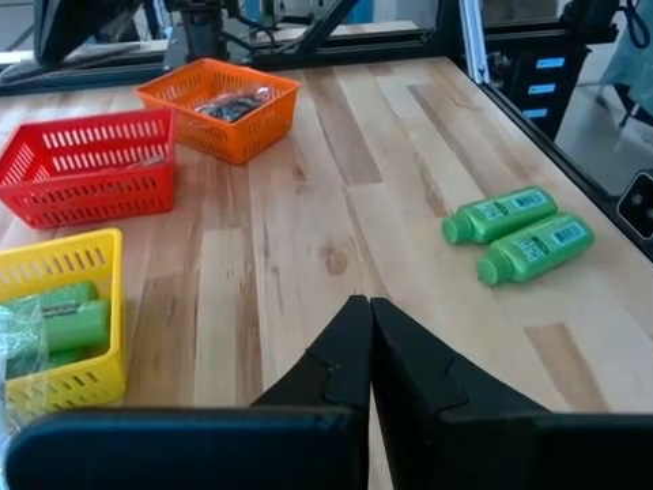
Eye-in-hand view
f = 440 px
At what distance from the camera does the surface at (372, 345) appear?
Approximately 8.4 centimetres.
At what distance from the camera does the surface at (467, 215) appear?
Approximately 37.2 centimetres.
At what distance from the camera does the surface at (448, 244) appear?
Approximately 38.2 centimetres.
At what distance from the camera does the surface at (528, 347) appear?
Approximately 30.2 centimetres.
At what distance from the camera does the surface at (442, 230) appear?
Approximately 39.0 centimetres.
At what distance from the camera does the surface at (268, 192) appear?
Approximately 44.5 centimetres.
